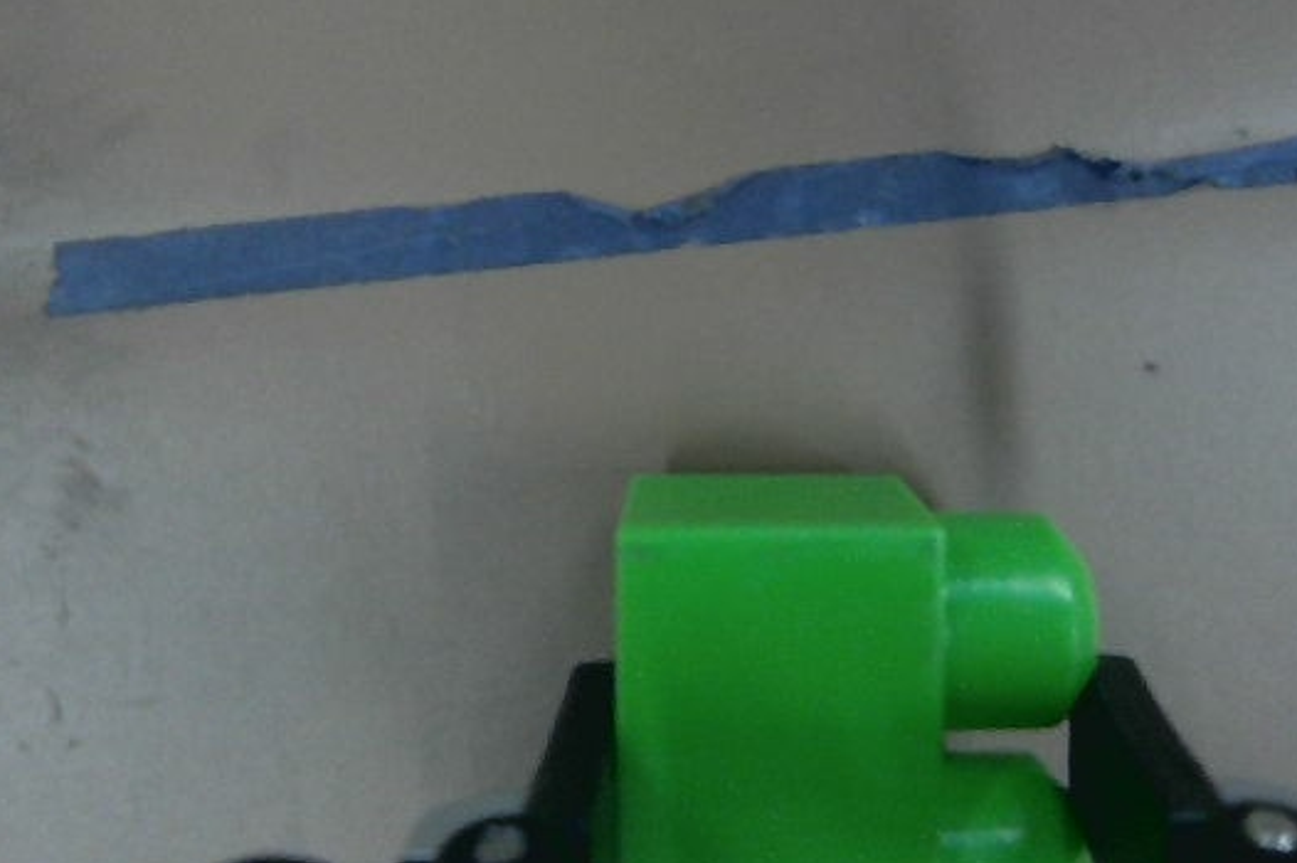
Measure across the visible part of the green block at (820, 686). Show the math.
Actual size ~ 5.8 cm
Edge pixels: (617, 686), (1081, 686)
Apparent size = 1081 - 617 = 464 px
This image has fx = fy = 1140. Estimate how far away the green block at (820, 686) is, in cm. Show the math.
Distance = focal length * actual size / apparent size = 1140 * 5.8 / 464 = 14.2 cm
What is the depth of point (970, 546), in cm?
14.8
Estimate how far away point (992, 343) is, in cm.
18.6
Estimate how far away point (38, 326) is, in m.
0.175
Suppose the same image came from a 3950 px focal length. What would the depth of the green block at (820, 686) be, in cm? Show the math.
Distance = focal length * actual size / apparent size = 3950 * 5.8 / 464 = 49.4 cm
